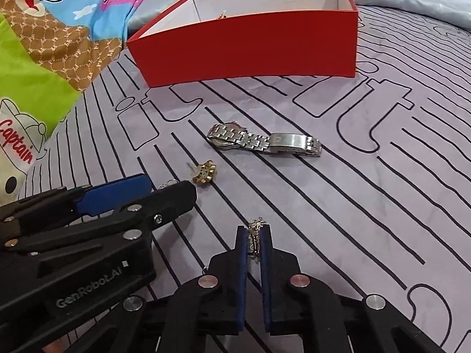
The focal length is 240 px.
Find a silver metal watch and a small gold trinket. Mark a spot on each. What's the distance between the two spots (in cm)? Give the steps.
Silver metal watch: at (225, 136), depth ≈ 17.9 cm
Small gold trinket: at (204, 173), depth ≈ 16.6 cm
Difference across the image ≈ 3.1 cm
Depth difference = 17.9 - 16.6 = 1.3 cm
Distance = √(difference across the image² + depth difference²) = √(3.1² + 1.3²) = 3.4 cm
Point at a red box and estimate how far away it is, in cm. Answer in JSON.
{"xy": [295, 25], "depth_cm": 16.8}
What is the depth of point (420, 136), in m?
0.151
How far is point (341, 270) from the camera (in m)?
0.118
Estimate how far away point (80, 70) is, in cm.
38.5
